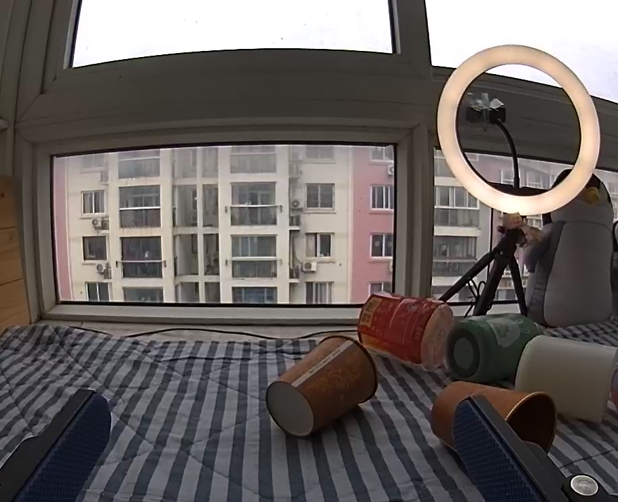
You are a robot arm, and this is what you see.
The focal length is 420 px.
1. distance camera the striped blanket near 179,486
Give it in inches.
Approximately 9.9 inches.
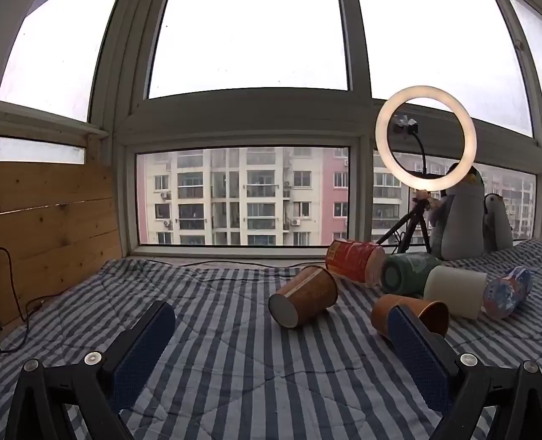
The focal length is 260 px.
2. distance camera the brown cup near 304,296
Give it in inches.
Approximately 13.0 inches.
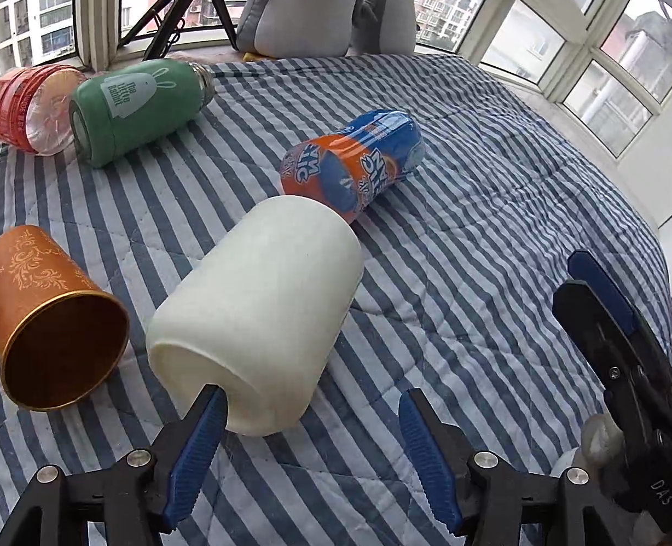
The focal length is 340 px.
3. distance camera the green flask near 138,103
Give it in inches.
Approximately 8.0 inches.
